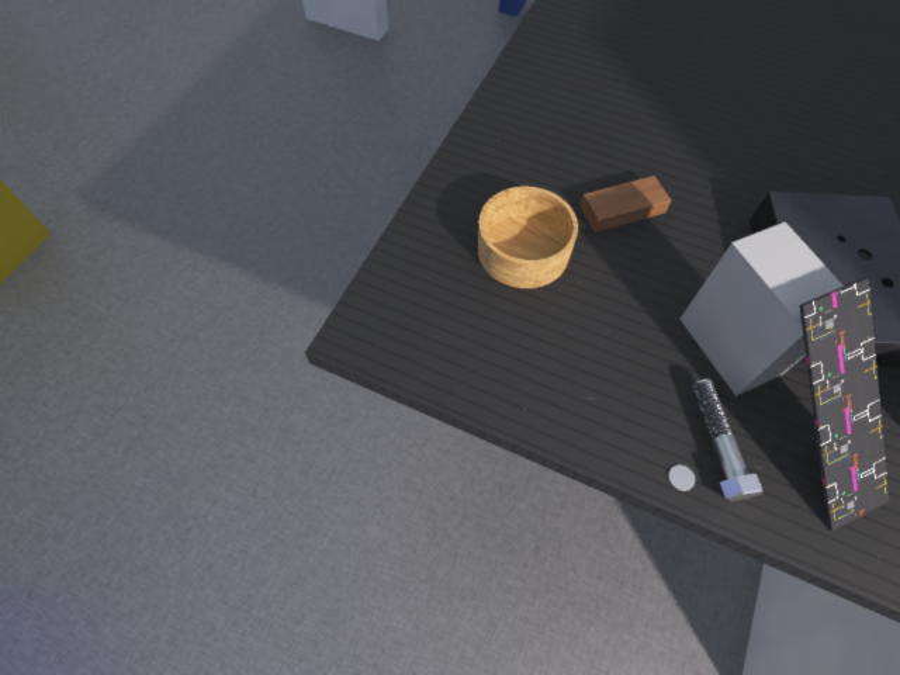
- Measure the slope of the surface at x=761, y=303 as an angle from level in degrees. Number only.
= 90
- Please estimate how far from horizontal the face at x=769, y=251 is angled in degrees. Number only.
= 0
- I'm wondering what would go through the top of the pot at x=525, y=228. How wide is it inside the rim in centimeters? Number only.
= 9.8
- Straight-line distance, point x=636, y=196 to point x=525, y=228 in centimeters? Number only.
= 13.6
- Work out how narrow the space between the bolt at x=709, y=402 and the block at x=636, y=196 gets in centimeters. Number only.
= 21.4
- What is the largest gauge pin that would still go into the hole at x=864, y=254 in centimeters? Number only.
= 1.5
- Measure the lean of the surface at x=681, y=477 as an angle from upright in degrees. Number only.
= 90
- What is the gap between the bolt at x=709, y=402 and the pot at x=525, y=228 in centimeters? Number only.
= 18.2
